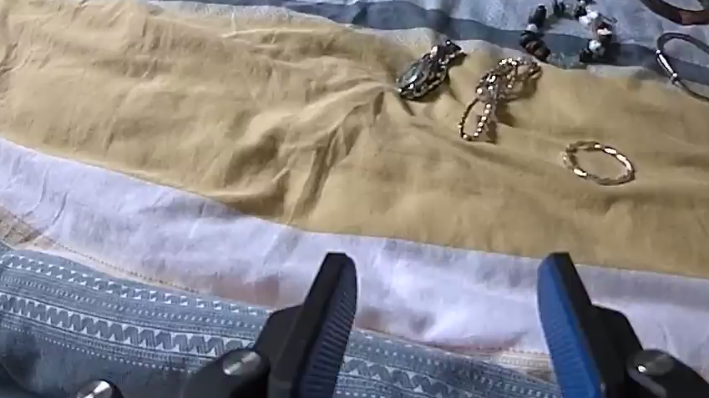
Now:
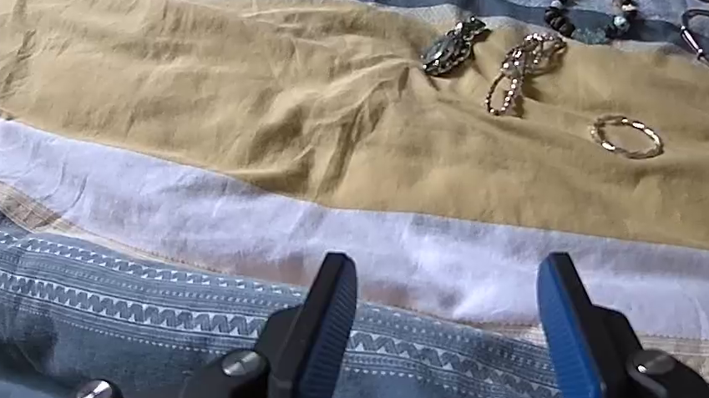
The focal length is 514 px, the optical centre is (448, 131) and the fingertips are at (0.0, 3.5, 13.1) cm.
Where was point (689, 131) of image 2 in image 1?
[661, 157]
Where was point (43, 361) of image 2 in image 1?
[26, 377]
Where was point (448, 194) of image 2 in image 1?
[421, 220]
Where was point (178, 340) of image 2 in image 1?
[157, 359]
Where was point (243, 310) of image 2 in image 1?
[220, 331]
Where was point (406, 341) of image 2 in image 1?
[378, 364]
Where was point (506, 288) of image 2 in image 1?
[477, 313]
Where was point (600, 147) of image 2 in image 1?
[572, 173]
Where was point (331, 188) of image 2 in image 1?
[305, 211]
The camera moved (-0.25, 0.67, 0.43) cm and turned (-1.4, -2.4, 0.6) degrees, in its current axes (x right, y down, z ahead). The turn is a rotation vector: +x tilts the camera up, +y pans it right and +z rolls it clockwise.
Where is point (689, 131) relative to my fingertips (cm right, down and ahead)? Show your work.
In image 1: (661, 157)
Lens distortion: too large to triangulate
Estimated depth ≈ 27.1 cm
Right of the camera ≈ 13.8 cm
Down from the camera ≈ 0.0 cm
Offset = (right, down, depth) − fingertips = (13.8, 0.0, 27.1) − (0.0, 3.5, 13.1) = (13.8, -3.5, 14.0) cm
Between the fingers? no
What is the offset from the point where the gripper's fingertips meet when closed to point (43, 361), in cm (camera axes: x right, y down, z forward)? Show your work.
In image 1: (26, 377)
Lens distortion: too large to triangulate
Estimated depth ≈ 16.5 cm
Right of the camera ≈ -18.8 cm
Down from the camera ≈ 10.8 cm
Offset = (right, down, depth) − fingertips = (-18.8, 10.8, 16.5) − (0.0, 3.5, 13.1) = (-18.8, 7.3, 3.4) cm
Between the fingers? no
